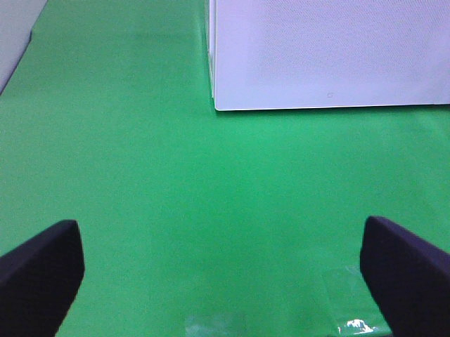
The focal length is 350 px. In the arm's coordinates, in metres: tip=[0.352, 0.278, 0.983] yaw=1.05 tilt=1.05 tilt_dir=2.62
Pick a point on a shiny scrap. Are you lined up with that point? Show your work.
Shiny scrap: at (351, 326)
Where the gripper would land if lowered straight down: below the picture
Error right in the picture ≈ 0.132 m
Error up in the picture ≈ 0.034 m
Picture right, in the arm's axes = (cos(yaw), sin(yaw)) = (cos(1.05), sin(1.05)) = (0.498, 0.867)
Picture up, in the arm's axes = (-sin(yaw), cos(yaw)) = (-0.867, 0.498)
Move = error right × picture right + error up × picture up = 0.132 × (0.498, 0.867) + 0.034 × (-0.867, 0.498) = (0.036, 0.131) m
Target = tip + move = (0.352, 0.278) + (0.036, 0.131) = (0.388, 0.409) m
Distance to move = √(0.036² + 0.131²) = 0.136 m
Lined up (within 0.02 m)? 0.136 ≥ 0.02, so no
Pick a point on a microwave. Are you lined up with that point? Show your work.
Microwave: at (330, 63)
Where the gripper would land if lowered straight down: below the picture
Error right in the picture ≈ 0.154 m
Error up in the picture ≈ 0.353 m
Picture right, in the arm's axes = (cos(yaw), sin(yaw)) = (cos(1.05), sin(1.05)) = (0.498, 0.867)
Picture up, in the arm's axes = (-sin(yaw), cos(yaw)) = (-0.867, 0.498)
Move = error right × picture right + error up × picture up = 0.154 × (0.498, 0.867) + 0.353 × (-0.867, 0.498) = (-0.229, 0.309) m
Target = tip + move = (0.352, 0.278) + (-0.229, 0.309) = (0.123, 0.587) m
Distance to move = √((-0.229)² + 0.309²) = 0.385 m
Lined up (within 0.02 m)? 0.385 ≥ 0.02, so no
